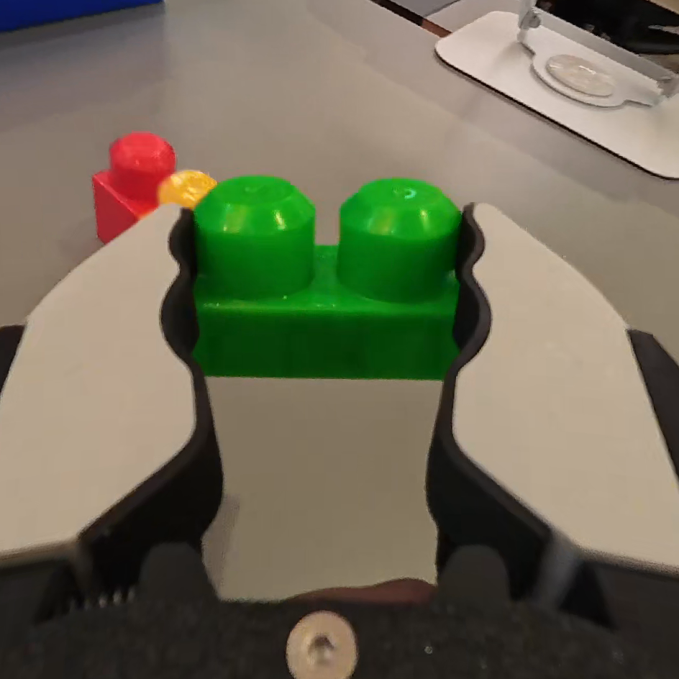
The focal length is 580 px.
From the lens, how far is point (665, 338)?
12.69 inches

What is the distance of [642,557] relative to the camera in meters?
0.065

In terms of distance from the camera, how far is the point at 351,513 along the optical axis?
0.228 metres

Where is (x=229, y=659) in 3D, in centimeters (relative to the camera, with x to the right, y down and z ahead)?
(-0.9, 2.6, 5.3)

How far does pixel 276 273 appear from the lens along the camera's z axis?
119mm

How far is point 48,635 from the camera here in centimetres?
5.4

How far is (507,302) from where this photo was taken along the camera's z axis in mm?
95

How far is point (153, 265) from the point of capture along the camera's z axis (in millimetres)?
102

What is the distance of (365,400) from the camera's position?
25.7cm

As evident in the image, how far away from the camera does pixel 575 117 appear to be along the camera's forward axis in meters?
0.442

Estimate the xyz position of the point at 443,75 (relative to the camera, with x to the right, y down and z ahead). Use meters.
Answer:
(0.086, -0.220, 0.447)
